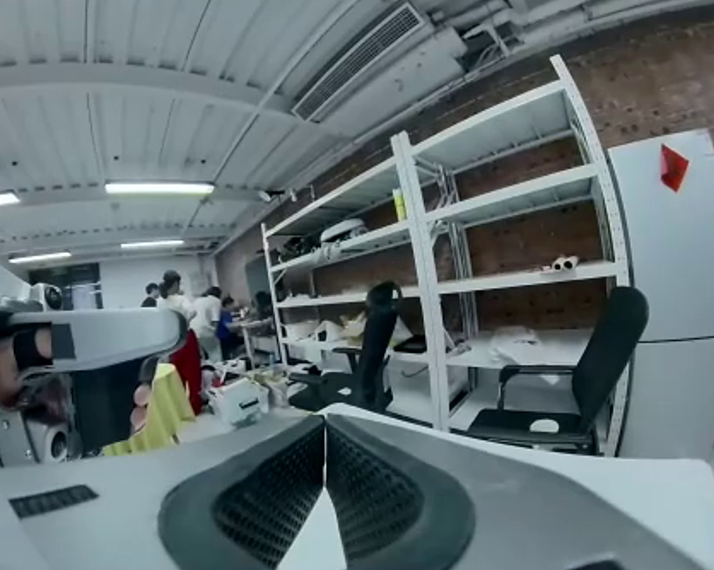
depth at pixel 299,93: 2.0 m
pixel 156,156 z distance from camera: 2.2 m
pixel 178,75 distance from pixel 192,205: 2.9 m
